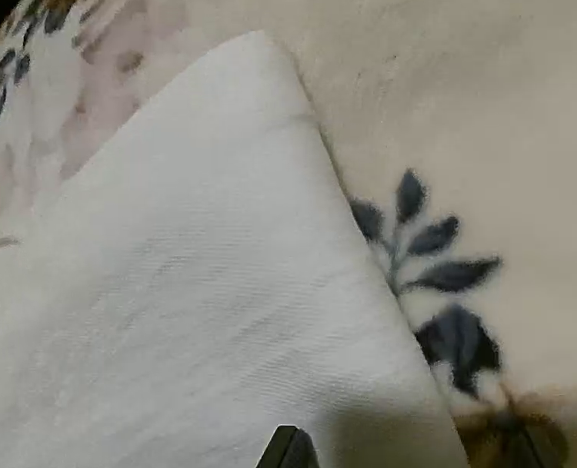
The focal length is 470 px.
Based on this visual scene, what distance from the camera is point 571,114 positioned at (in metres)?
0.14

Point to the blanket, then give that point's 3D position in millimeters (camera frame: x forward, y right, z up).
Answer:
(566, 102), at (136, 90, 49)

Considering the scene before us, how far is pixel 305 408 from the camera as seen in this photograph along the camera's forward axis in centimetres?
13.6

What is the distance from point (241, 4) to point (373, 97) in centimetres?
7.4

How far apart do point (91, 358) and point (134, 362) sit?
0.083ft

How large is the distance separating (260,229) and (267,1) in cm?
10.0

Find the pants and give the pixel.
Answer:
(166, 271)

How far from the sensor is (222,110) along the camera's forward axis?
0.542 feet

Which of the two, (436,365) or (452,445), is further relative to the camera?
(436,365)

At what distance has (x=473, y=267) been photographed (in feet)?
0.48

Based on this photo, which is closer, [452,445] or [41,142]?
[452,445]

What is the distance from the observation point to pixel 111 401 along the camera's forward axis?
173 millimetres

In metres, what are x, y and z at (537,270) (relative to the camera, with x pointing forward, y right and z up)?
(0.135, 0.079, -0.010)

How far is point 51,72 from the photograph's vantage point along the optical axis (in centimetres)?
25.3

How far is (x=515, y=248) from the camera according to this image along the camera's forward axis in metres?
0.14

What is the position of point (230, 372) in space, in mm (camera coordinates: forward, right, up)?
(150, -20, -44)

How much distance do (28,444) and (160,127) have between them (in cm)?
16.4

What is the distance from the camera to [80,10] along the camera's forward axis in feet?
0.82
